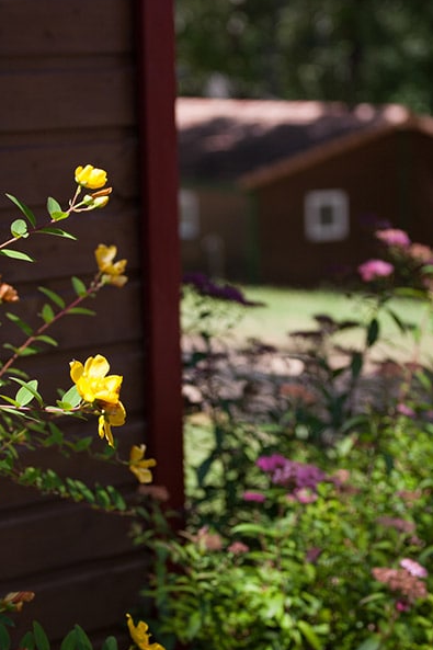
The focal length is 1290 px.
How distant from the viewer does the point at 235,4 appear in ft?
97.8

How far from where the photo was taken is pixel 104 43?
117 inches

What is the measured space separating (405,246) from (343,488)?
756mm

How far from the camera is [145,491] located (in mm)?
2850

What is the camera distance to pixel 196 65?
28.8m

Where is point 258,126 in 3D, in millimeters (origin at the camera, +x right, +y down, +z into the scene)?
(725, -3460, 22866)

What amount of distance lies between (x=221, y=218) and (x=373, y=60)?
40.4ft

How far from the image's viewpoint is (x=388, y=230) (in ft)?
11.8

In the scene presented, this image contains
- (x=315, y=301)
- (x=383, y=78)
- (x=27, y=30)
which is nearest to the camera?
(x=27, y=30)

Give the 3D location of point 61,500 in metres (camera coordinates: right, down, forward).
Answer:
(-0.36, 0.41, 2.99)

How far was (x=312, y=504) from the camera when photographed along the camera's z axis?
3.03 meters

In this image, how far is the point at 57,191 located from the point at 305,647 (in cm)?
119

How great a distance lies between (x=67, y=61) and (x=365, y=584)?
52.7 inches

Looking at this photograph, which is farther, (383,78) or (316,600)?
(383,78)

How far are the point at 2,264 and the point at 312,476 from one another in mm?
827

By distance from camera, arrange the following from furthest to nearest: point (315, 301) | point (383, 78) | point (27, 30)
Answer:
point (383, 78), point (315, 301), point (27, 30)

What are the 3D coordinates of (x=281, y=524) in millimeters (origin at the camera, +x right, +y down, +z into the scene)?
(149, 459, 2960)

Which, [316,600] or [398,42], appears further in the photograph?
[398,42]

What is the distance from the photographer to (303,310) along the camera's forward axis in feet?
54.1

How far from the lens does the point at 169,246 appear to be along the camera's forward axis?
3053 mm

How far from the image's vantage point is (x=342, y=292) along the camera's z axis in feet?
12.3

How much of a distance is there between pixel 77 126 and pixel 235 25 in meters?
29.6

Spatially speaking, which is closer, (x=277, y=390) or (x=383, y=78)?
(x=277, y=390)
